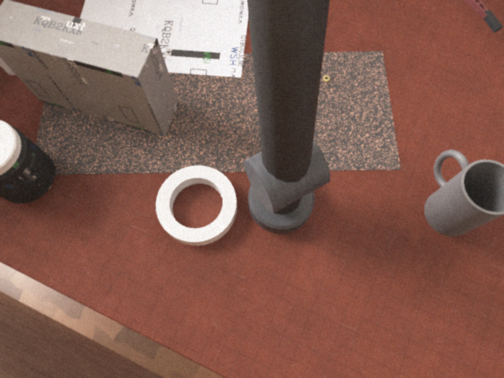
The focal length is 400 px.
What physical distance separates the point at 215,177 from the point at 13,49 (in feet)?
1.010

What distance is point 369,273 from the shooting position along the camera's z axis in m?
0.549

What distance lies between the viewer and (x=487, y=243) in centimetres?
56.3

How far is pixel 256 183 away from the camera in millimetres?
466

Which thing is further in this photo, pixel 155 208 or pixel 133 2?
pixel 133 2

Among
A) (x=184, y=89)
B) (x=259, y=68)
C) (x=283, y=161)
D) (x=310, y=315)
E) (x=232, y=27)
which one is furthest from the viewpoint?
(x=232, y=27)

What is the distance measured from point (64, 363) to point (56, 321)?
1.385 feet

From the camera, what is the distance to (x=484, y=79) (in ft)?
2.155

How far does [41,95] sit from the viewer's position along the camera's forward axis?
0.624 metres

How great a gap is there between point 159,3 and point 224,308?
1.780 feet

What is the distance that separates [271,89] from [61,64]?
1.113 ft

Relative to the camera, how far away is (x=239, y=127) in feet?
2.061

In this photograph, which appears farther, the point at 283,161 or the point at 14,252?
the point at 14,252

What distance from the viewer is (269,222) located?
1.770ft

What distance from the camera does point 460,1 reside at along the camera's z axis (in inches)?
28.14

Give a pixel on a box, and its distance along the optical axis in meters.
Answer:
(88, 66), 0.492 meters

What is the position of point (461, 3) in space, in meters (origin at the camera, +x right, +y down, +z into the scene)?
(0.377, -0.333, 0.713)

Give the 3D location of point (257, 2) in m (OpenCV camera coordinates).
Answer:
(0.004, -0.114, 0.243)
